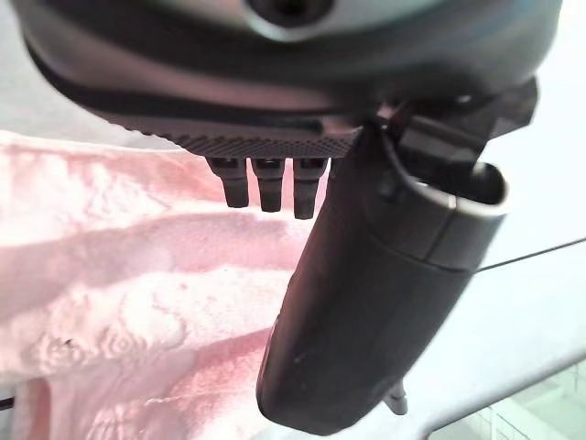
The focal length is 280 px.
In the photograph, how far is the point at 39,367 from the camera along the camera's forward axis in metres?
0.193

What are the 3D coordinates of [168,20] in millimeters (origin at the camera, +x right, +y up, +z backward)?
(-19, 31, -41)

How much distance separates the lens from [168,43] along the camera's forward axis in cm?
4.4

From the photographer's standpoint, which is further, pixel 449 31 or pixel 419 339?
pixel 419 339

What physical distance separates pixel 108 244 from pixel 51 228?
0.040m

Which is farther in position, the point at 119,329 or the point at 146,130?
the point at 119,329

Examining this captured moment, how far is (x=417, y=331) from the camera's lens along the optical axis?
6.8 cm

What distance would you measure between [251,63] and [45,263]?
23.1 cm

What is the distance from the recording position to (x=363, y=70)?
4.6 centimetres

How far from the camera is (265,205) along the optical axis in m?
0.187

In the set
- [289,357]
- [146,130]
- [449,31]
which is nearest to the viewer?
[449,31]

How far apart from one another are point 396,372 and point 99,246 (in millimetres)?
212

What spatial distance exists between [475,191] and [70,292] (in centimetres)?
24.9

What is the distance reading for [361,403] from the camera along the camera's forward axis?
0.271 feet

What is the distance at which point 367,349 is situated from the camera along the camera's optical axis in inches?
2.88

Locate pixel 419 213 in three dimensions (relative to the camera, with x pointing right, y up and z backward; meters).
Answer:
(0.025, 0.004, -0.055)

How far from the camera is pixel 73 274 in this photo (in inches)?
7.85

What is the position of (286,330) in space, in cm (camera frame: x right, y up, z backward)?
(-0.3, -3.3, -9.2)

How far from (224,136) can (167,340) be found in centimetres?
19.3

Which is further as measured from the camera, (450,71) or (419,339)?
(419,339)

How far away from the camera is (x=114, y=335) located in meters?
0.201

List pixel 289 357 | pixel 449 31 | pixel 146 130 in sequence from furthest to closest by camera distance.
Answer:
pixel 289 357
pixel 146 130
pixel 449 31

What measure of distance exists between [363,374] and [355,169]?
5.5cm
